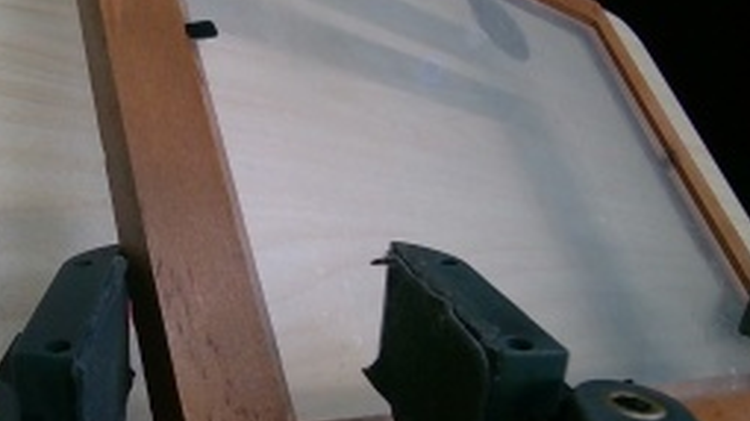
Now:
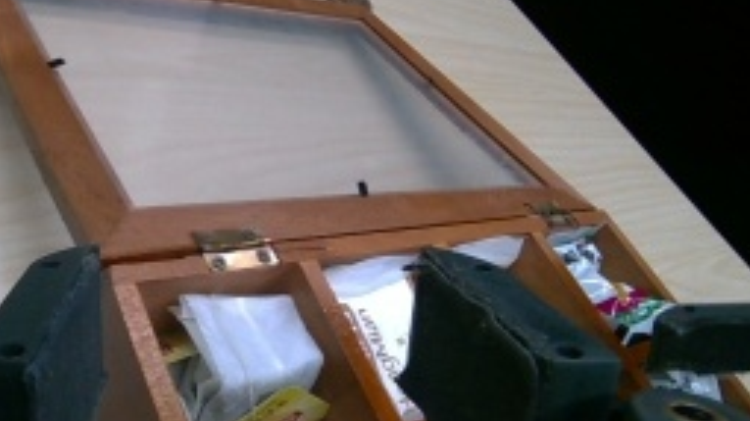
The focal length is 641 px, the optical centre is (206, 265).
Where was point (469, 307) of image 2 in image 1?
on the gripper
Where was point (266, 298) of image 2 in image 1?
out of view
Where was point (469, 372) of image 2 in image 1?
on the gripper
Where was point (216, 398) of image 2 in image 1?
out of view
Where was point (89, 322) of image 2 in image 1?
on the gripper
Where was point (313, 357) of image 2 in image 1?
out of view
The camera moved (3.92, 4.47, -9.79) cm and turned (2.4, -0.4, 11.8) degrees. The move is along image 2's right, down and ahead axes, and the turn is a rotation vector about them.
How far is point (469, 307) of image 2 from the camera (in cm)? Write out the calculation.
Same point in image 1: it moves with the camera, so can't triangulate
Depth by eye ≈ 8.4 cm
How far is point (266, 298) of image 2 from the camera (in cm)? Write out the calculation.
Same point in image 1: out of view, so can't triangulate
Depth by eye ≈ 19.5 cm
